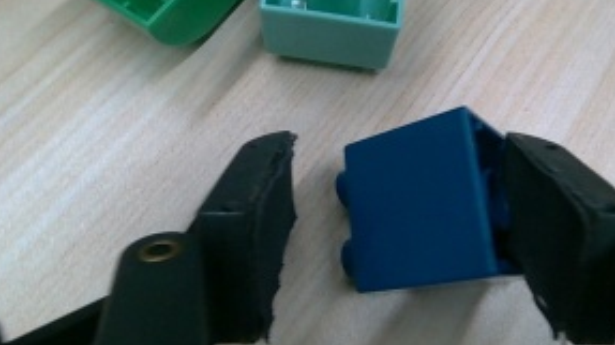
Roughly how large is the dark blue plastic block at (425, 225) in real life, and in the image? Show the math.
Actual span ≈ 3.1 cm
Opposite edges: (416, 122), (430, 282)
Span in the image = sqrt((430 - 416)^2 + (282 - 122)^2) = 161 px
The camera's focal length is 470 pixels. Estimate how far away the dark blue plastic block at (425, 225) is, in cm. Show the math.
Distance from the camera = focal length * actual span / span in the image = 470 * 3.1 / 161 = 9.0 cm
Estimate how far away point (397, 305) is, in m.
0.10
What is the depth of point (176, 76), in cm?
11.9
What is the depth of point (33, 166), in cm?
10.8
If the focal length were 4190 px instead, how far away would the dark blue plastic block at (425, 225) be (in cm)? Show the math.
Distance from the camera = focal length * actual span / span in the image = 4190 * 3.1 / 161 = 80.7 cm
